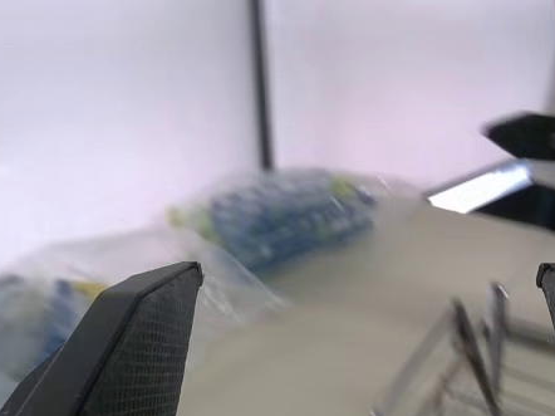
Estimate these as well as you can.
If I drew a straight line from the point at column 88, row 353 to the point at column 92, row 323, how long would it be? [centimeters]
about 0.7 centimeters
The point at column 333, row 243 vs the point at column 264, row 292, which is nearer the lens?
the point at column 264, row 292
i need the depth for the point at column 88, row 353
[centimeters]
about 6.6 centimeters
